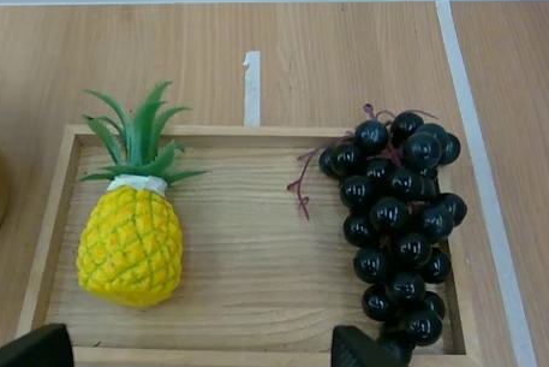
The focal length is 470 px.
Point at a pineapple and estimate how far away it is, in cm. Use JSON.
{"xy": [129, 253], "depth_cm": 24.0}
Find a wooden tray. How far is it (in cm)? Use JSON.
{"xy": [266, 291], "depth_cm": 28.9}
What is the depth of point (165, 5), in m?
0.408
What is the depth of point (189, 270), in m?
0.295
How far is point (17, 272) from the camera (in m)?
0.307
